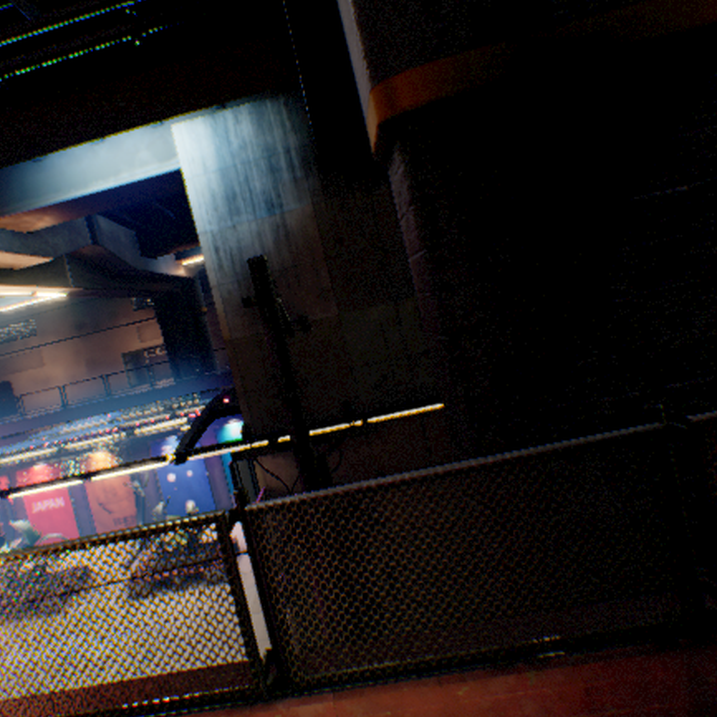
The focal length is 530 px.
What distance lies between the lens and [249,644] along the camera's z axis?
3.27 metres

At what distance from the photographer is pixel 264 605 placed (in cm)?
340

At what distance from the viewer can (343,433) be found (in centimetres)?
551

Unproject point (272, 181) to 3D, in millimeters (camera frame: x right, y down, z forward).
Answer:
(-2349, -4788, 13735)

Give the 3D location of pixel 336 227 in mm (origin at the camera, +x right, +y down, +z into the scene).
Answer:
(-635, -3530, 13929)

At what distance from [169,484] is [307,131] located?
19995mm

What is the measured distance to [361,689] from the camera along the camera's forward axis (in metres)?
3.36

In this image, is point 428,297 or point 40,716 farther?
point 428,297

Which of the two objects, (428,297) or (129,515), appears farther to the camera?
(129,515)

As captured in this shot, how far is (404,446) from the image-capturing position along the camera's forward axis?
14.7 m

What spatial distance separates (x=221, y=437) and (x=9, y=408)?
117 ft

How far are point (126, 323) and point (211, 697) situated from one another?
48.0 m

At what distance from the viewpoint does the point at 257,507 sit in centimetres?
312

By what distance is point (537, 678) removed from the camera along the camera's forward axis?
11.0 ft

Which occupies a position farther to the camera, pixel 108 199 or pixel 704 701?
pixel 108 199

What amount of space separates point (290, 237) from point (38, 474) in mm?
21818

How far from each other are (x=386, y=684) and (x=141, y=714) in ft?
5.02

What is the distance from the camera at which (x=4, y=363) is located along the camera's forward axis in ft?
153

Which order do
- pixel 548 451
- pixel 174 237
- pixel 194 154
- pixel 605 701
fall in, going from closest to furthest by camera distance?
pixel 548 451
pixel 605 701
pixel 194 154
pixel 174 237

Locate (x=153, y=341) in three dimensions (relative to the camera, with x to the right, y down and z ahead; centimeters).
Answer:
(-1897, -166, 4660)

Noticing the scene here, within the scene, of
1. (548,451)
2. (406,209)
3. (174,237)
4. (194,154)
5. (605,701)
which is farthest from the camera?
(174,237)

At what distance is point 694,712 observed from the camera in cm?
338

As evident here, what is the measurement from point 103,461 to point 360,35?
27.0 m
